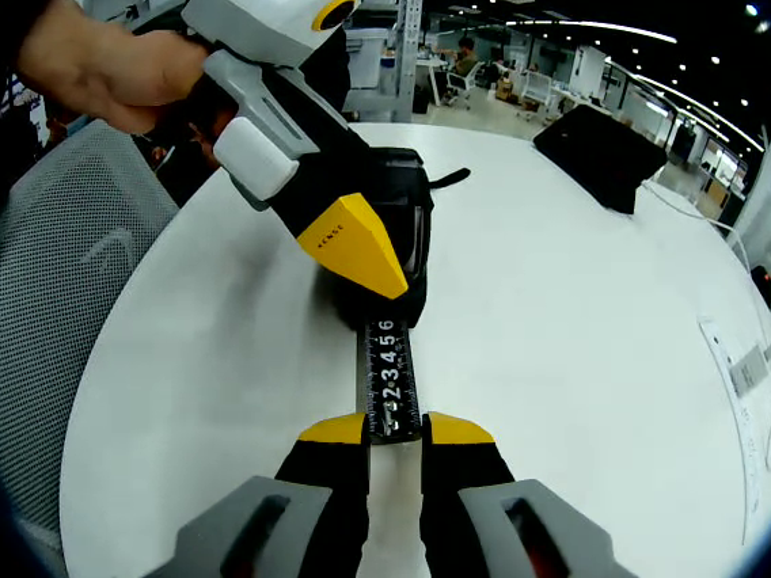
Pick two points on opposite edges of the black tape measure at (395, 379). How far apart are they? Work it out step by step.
Real size ≈ 2.0 cm
Edges: (367, 384), (413, 377)
Apparent size = √((413 − 367)² + (384 − 377)²) = 47 px
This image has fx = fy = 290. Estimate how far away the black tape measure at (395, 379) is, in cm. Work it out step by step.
Depth = focal length × real size / apparent size = 290 × 2.0 / 47 = 12.3 cm
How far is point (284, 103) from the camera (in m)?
0.101
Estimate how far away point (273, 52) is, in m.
0.092
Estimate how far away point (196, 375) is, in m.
0.135
